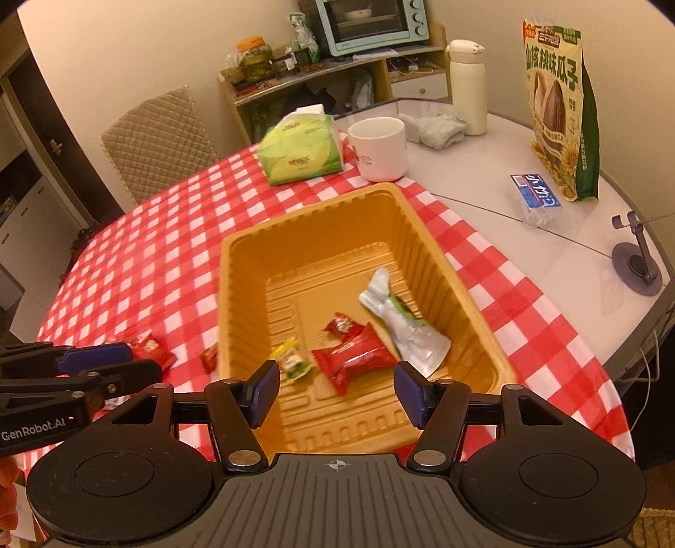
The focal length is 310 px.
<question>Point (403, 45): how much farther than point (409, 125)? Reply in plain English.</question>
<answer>Subtracting the depth of point (409, 125) from that of point (403, 45) gives 48.6cm.</answer>
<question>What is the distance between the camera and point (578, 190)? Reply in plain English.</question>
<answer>Relative to the camera, point (578, 190) sits at a depth of 33.9cm.</answer>
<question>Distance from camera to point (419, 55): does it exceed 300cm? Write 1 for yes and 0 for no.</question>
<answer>0</answer>
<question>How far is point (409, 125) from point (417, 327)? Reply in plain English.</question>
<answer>The distance from point (409, 125) to point (417, 327) is 42.4cm.</answer>
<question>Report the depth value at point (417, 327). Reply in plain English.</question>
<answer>In this image, the depth of point (417, 327) is roughly 27.0cm.</answer>
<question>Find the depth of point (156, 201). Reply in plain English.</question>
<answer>From the lens, point (156, 201) is about 65.7cm away.</answer>
